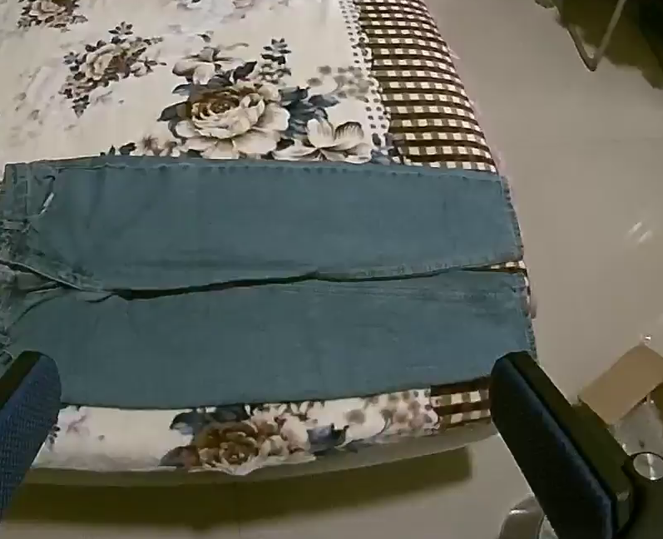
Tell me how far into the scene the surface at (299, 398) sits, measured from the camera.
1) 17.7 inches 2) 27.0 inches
2)
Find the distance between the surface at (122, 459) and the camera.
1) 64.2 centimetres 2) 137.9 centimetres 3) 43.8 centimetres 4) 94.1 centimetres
1)
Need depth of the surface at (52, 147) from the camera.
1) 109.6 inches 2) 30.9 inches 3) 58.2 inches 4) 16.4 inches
2)
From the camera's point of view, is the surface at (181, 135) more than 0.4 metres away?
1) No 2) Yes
2)
